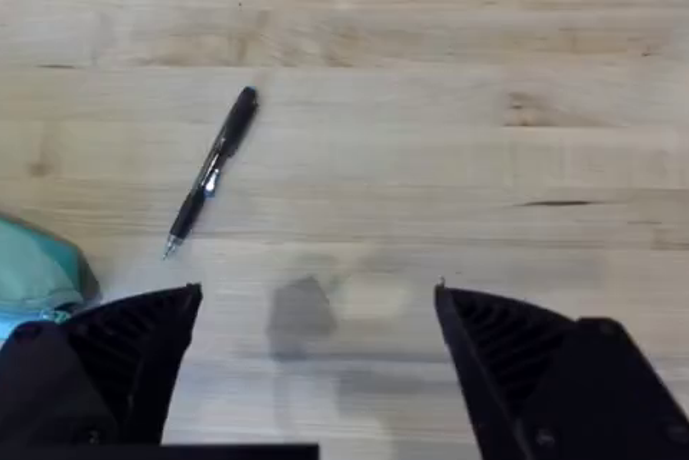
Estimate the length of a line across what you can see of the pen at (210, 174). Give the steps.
Actual span: about 14.2 cm
Endpoints: (171, 252), (254, 89)
Span in the image = sqrt((254 - 171)^2 + (252 - 89)^2) = 183 px
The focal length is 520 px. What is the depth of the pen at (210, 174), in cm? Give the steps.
Distance = focal length * actual span / span in the image = 520 * 14.2 / 183 = 40.3 cm
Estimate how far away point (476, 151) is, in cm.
39.9
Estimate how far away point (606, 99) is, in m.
0.395
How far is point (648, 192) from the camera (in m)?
0.389
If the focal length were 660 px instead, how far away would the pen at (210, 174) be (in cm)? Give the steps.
Distance = focal length * actual span / span in the image = 660 * 14.2 / 183 = 51.2 cm
